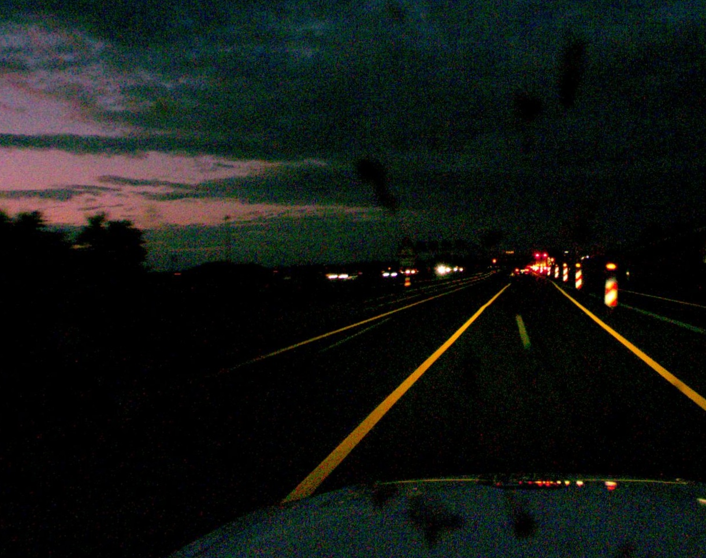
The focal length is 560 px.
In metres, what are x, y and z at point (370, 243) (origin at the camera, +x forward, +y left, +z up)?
(28.23, -0.96, 1.71)

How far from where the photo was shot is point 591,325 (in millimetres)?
12523

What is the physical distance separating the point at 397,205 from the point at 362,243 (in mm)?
2499

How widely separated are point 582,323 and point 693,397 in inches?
307

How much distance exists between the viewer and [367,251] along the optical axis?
28.3 meters

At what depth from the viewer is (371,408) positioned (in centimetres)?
620

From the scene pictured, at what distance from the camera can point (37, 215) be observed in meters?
66.7

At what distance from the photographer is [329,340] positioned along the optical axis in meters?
12.1

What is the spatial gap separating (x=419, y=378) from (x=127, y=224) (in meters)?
62.9

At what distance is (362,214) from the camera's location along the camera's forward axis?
2803 centimetres

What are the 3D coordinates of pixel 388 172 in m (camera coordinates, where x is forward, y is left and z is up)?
(27.92, -1.78, 5.13)

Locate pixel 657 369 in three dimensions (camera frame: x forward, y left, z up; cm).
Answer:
(698, -413, -127)

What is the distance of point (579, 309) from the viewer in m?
16.9

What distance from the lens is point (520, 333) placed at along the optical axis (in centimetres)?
1162

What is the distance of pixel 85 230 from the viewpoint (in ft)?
219
